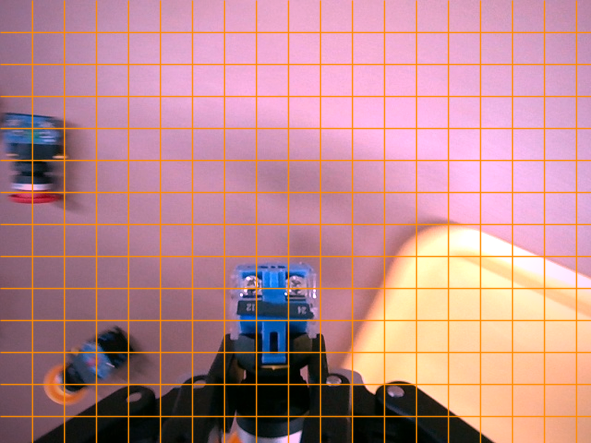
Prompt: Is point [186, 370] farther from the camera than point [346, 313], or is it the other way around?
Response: Point [186, 370].

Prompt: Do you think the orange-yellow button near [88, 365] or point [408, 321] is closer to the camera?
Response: Point [408, 321].

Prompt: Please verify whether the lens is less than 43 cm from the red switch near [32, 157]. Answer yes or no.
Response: Yes.

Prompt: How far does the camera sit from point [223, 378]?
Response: 12.3 cm.

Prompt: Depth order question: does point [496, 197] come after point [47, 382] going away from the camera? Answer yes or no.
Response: No.

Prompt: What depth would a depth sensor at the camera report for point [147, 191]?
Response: 30.9 cm.

